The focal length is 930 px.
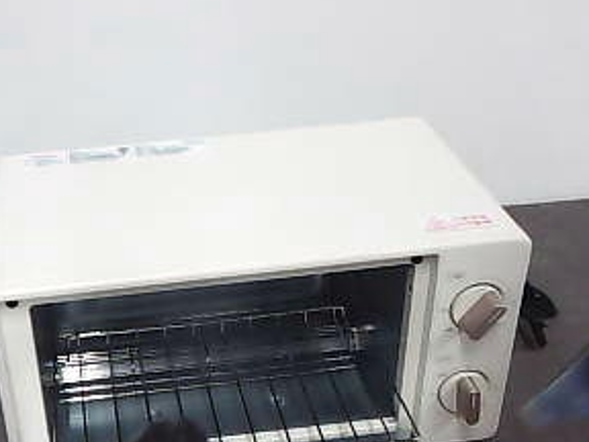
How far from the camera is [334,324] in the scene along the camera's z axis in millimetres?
816

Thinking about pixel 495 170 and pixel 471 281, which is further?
pixel 495 170

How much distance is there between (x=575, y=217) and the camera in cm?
106.9

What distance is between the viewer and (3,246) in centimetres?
60.2

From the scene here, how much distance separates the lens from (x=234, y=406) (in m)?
0.72

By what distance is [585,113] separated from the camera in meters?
1.06

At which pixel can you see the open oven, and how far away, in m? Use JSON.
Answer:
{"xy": [246, 301], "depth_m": 0.820}

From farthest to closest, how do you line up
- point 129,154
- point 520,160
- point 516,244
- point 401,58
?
1. point 520,160
2. point 401,58
3. point 129,154
4. point 516,244

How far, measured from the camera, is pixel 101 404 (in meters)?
0.72

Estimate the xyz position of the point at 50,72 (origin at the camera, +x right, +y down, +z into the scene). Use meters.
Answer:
(-0.245, -0.150, 0.917)

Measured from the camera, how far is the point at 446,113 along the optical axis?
3.390 ft

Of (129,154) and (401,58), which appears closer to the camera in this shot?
(129,154)

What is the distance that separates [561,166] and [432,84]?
0.19 meters

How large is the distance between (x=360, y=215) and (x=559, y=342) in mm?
315

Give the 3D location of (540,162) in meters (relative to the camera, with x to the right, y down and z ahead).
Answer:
(0.271, -0.064, 1.087)

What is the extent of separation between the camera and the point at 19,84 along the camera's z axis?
91.8 cm

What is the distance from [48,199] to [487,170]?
57.6 cm

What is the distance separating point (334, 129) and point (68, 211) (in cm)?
23.7
